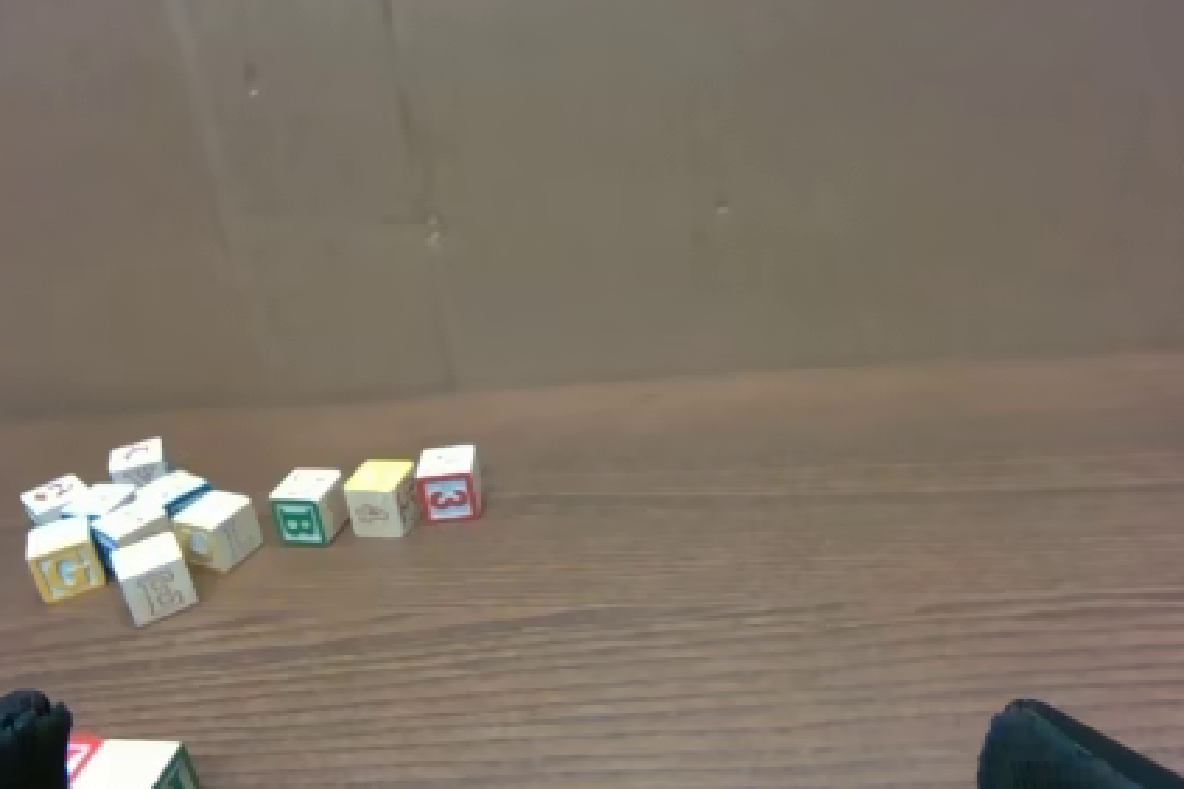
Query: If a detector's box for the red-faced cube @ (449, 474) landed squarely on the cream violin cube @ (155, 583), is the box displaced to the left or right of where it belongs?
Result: left
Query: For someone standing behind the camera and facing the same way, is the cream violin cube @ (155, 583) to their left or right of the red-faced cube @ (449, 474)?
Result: left
